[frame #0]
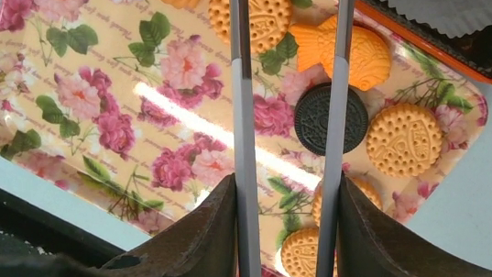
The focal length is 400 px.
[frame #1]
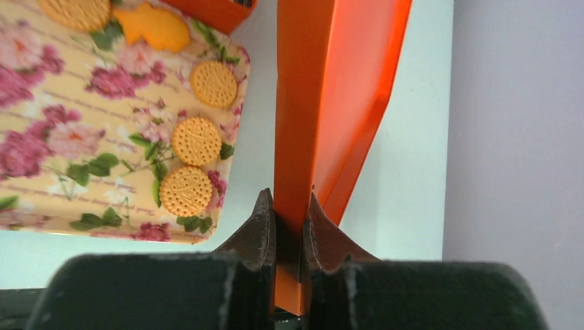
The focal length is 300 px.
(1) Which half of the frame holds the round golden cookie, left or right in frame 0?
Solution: Right
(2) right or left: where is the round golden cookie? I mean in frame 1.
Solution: Left
